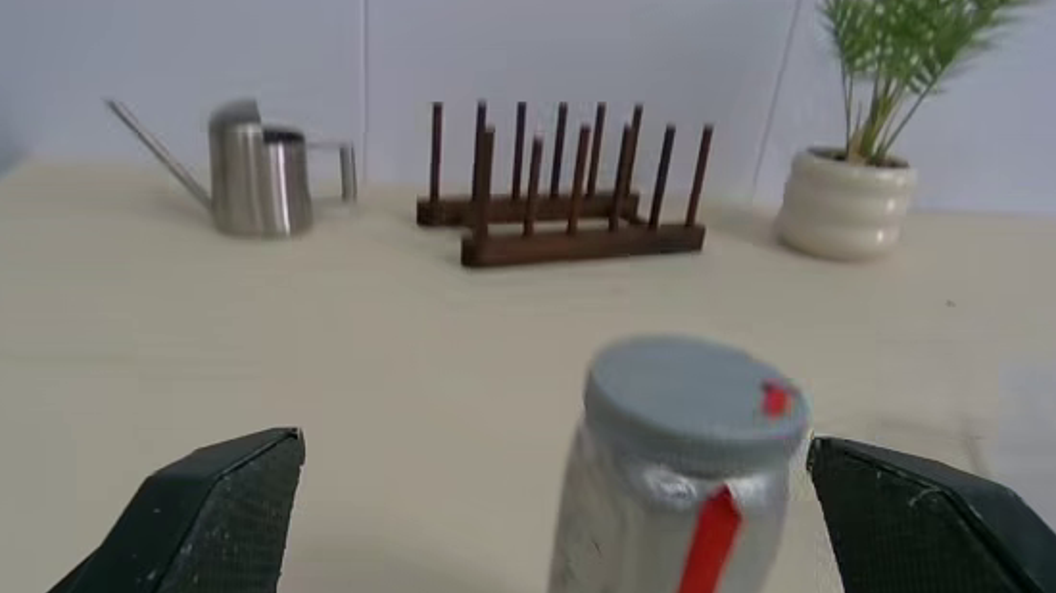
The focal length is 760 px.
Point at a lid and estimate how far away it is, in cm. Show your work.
Location: (694, 394)
Endpoints: (588, 379), (803, 432)
Apparent size = sqrt((803 - 588)^2 + (432 - 379)^2) = 221 px
Physical size: about 4.3 cm
Depth = focal length * physical size / apparent size = 760 * 4.3 / 221 = 14.8 cm
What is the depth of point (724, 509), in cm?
14.5
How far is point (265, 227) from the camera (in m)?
0.505
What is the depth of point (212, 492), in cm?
7.4
